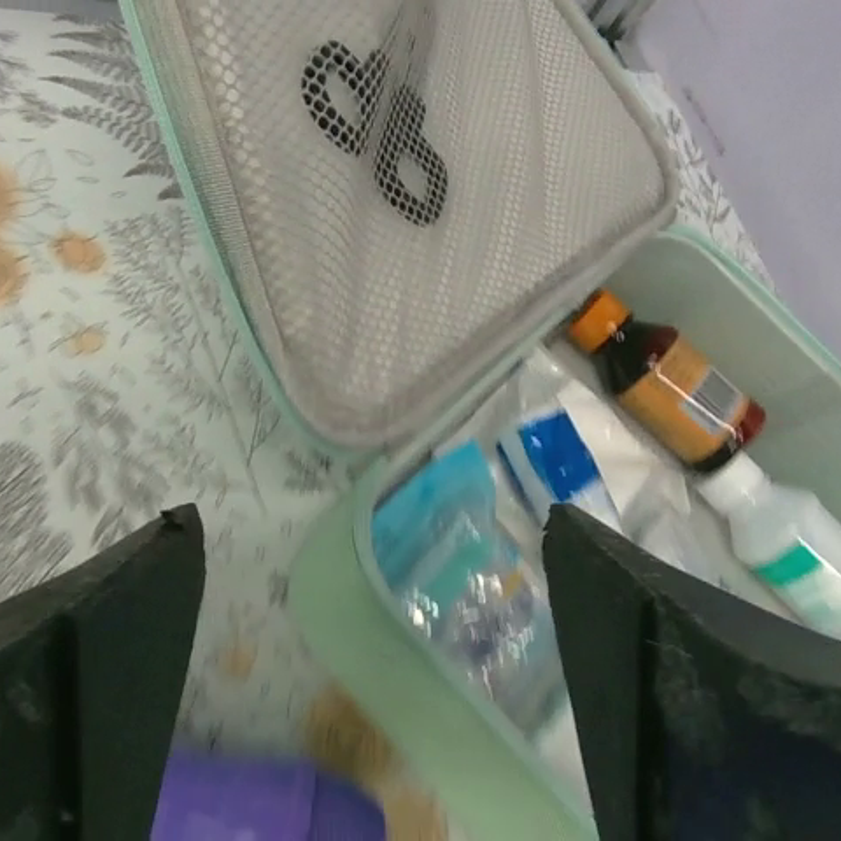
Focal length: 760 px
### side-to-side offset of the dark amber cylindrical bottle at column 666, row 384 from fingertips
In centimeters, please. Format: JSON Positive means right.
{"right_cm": 14.0}

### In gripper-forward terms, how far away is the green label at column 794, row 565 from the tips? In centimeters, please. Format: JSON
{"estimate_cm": 9.5}

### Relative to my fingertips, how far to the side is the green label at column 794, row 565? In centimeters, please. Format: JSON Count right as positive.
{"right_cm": 19.6}

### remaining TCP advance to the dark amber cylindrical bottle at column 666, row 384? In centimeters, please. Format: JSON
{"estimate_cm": 16.9}

